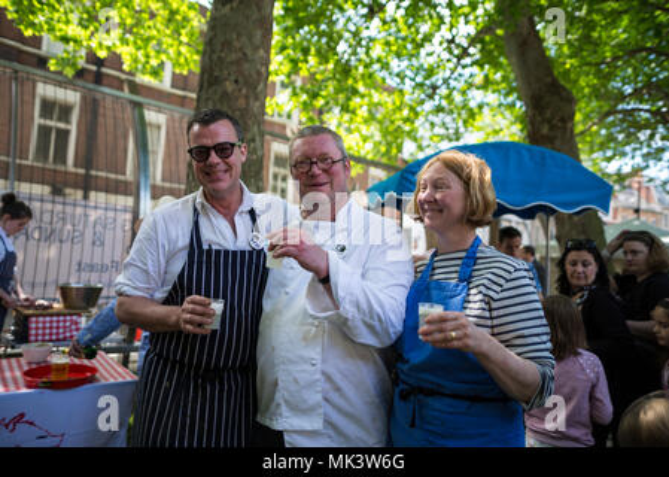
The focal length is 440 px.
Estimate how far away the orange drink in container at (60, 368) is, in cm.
243.6
